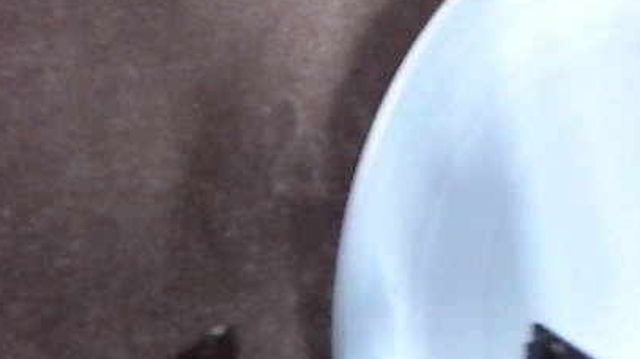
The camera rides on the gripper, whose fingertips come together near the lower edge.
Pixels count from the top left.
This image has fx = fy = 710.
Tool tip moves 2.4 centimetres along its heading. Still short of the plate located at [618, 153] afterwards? Yep
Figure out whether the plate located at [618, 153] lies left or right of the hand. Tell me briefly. Looks like right.
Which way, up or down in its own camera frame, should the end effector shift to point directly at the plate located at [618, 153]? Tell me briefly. Up.
